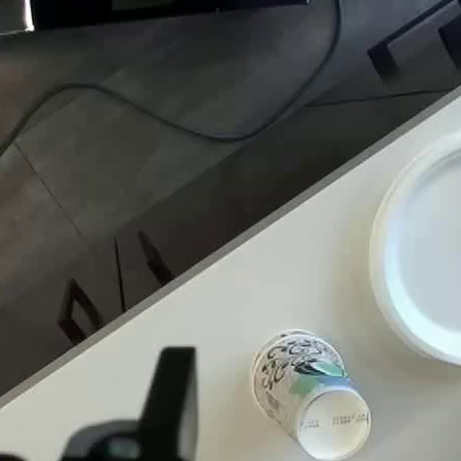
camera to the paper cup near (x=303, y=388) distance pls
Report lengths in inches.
23.6in
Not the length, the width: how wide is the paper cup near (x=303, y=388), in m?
0.074m
